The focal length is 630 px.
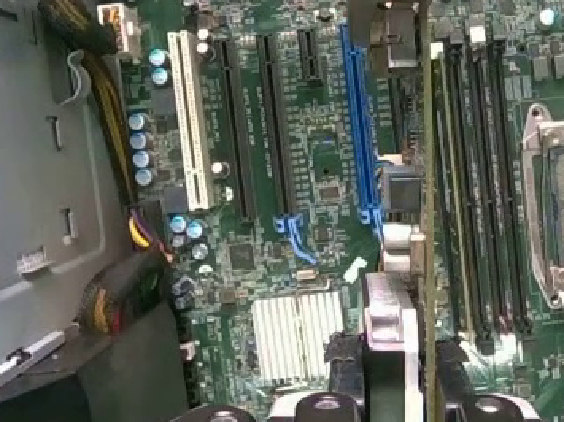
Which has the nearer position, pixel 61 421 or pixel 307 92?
pixel 61 421

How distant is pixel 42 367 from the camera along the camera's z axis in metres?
0.227

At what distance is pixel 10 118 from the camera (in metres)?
0.239

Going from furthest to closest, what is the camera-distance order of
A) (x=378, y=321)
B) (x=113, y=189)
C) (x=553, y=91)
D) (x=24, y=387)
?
(x=113, y=189)
(x=553, y=91)
(x=24, y=387)
(x=378, y=321)

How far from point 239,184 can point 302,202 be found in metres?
0.033

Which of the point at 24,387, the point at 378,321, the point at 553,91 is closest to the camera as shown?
the point at 378,321

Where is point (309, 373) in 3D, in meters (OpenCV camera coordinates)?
(0.015, 0.082, 0.323)

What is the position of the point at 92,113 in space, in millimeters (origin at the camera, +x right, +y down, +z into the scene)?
(-89, -47, 306)

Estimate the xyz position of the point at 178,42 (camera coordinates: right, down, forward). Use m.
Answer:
(-0.049, -0.082, 0.305)

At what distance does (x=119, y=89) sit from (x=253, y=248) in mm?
105

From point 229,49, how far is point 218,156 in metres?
0.053

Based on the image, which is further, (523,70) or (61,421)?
(523,70)

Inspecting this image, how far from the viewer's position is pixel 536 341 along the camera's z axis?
312mm

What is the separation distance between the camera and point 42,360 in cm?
23.6

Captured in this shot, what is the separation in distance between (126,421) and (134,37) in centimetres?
17.5

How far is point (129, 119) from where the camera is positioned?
31.9 cm

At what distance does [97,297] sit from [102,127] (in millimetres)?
91

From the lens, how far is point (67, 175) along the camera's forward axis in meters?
0.279

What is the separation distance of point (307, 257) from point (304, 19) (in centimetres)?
11.9

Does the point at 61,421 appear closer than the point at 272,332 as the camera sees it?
Yes

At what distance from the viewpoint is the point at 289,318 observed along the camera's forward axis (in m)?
0.323

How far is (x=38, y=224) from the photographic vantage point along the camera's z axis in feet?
0.828

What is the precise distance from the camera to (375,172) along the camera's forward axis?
310mm
